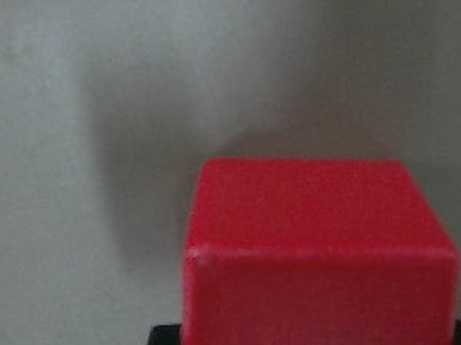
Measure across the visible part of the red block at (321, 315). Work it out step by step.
Actual size ≈ 4.9 cm
Endpoints: (185, 313), (453, 318)
Apparent size = √((453 − 185)² + (318 − 313)²) = 268 px
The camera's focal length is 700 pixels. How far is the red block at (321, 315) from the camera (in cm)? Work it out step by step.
Distance from the camera = focal length × actual size / apparent size = 700 × 4.9 / 268 = 12.8 cm
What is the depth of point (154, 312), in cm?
18.7
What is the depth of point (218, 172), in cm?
16.1
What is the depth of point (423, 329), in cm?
12.7
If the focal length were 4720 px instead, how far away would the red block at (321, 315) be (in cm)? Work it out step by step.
Distance from the camera = focal length × actual size / apparent size = 4720 × 4.9 / 268 = 86.3 cm
